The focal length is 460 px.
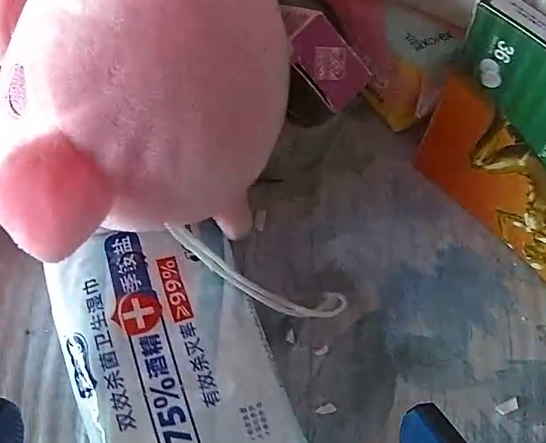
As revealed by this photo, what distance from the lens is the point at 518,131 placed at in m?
0.131

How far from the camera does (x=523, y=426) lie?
133mm

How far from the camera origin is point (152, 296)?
12.4cm

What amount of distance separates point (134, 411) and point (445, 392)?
0.327ft

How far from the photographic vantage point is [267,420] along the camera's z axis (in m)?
0.117

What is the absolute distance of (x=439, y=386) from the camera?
0.140 metres

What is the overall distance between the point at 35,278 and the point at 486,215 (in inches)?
6.60

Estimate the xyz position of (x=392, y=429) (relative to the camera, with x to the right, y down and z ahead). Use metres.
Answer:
(0.040, 0.064, 0.132)

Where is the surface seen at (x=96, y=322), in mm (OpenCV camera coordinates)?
(-49, 28, 120)

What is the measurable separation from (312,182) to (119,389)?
0.330 ft

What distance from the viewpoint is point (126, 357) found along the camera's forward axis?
0.117 m

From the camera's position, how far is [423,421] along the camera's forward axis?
0.096 meters

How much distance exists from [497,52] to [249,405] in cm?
12.5

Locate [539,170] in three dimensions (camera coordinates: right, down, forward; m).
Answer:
(0.088, -0.019, 0.133)

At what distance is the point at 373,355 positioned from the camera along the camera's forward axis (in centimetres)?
14.3

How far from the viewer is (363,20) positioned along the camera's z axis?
15.7 cm
